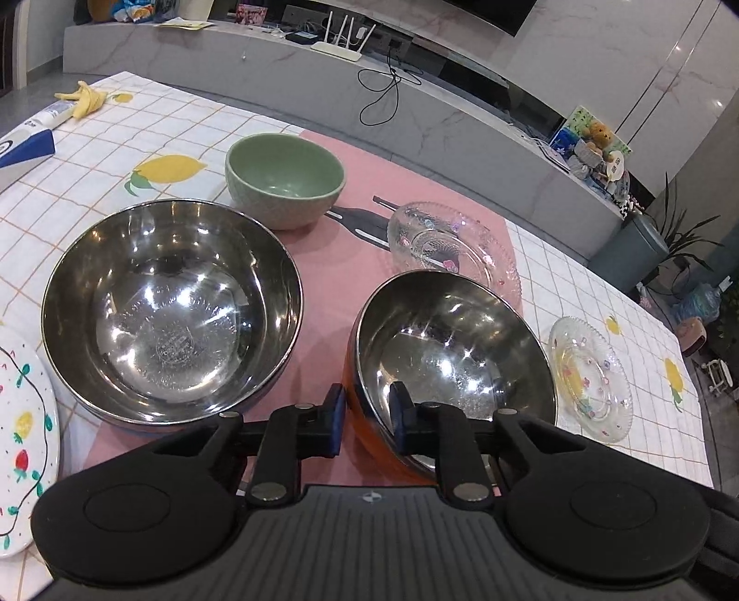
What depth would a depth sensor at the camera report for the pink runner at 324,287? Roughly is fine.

About 0.25 m.

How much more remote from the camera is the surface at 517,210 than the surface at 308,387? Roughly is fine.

About 1.18 m.

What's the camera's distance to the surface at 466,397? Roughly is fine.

About 0.20 m.

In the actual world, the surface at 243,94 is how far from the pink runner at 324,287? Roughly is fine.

About 1.35 m.

